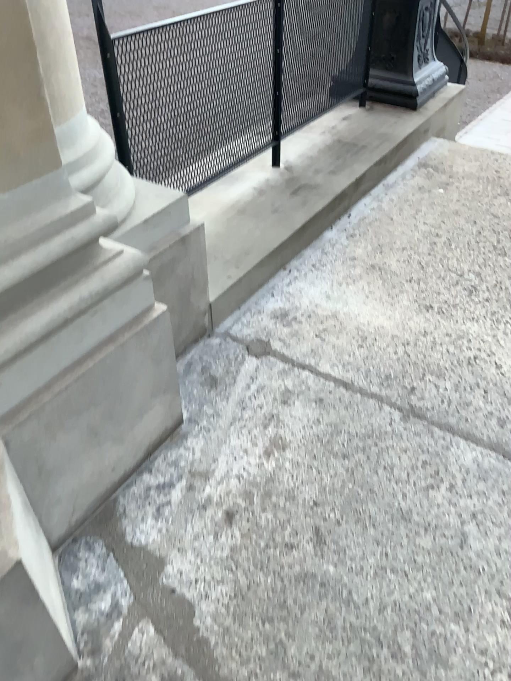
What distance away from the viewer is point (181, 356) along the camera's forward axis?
210cm

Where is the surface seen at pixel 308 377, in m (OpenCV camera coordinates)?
(0.19, 0.16, 2.04)

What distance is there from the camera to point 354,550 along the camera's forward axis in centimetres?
151

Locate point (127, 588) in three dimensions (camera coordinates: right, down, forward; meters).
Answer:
(-0.32, 0.65, 1.44)

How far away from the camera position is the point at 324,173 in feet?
10.1

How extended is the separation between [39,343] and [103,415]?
0.99 feet

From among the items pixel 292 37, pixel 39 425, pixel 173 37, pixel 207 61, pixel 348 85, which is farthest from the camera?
pixel 348 85

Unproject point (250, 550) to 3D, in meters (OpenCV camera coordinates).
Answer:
(-0.01, 0.58, 1.52)

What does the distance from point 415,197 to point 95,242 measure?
7.52ft

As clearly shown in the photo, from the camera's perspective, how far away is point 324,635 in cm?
134

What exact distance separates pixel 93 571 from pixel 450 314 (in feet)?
5.37

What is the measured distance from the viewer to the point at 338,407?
6.31 ft

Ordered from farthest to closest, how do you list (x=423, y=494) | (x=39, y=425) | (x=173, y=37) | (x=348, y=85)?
(x=348, y=85) → (x=173, y=37) → (x=423, y=494) → (x=39, y=425)

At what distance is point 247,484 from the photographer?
1.68 meters

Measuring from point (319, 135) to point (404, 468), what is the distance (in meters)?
2.40

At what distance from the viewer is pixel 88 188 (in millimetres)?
1527

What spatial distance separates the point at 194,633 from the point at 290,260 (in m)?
1.64

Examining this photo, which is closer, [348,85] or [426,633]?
[426,633]

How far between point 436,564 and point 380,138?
8.88 ft

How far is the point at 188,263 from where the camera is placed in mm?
1945

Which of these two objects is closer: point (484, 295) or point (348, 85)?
point (484, 295)

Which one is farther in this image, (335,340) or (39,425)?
(335,340)

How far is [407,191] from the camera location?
10.7ft
